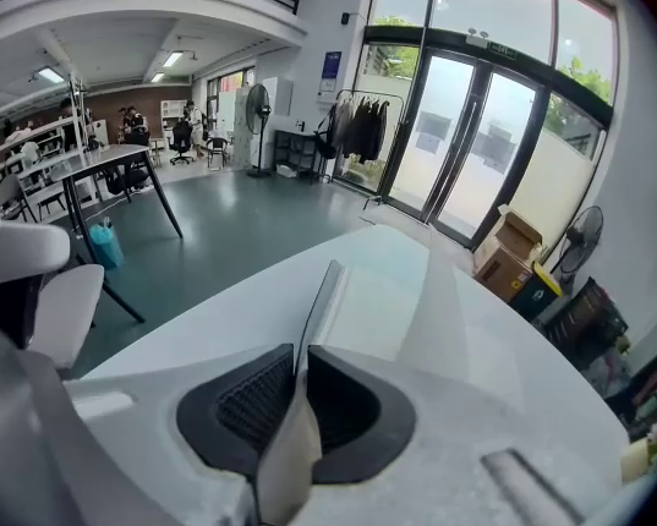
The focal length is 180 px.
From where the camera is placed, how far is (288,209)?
2.032 metres

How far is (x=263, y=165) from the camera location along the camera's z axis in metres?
2.944

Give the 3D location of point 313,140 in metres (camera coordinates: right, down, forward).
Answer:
(-0.192, -1.983, 2.648)

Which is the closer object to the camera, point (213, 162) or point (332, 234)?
point (332, 234)

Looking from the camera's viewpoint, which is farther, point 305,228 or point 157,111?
point 157,111

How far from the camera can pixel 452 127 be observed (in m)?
1.898

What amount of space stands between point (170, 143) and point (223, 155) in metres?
1.592

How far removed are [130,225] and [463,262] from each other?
371.8 cm

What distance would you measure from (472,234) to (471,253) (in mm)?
275

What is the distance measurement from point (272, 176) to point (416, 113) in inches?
94.98

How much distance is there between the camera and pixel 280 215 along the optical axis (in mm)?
1893

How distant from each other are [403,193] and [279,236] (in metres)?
2.097

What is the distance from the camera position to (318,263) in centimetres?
27.1

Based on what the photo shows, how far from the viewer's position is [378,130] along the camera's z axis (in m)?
1.998

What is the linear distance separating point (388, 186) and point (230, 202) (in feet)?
7.573

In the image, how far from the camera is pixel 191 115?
3190mm

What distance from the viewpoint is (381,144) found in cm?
213.1

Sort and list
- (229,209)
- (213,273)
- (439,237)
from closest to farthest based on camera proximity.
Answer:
(213,273)
(229,209)
(439,237)

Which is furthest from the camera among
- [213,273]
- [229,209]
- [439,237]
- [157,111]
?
[157,111]

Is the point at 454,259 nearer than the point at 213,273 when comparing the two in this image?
No

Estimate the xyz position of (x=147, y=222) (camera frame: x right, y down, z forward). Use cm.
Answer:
(-178.3, -40.0, 130.8)

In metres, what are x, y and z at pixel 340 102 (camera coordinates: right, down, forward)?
(0.252, -2.353, 2.215)

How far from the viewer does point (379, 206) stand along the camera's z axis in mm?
2780
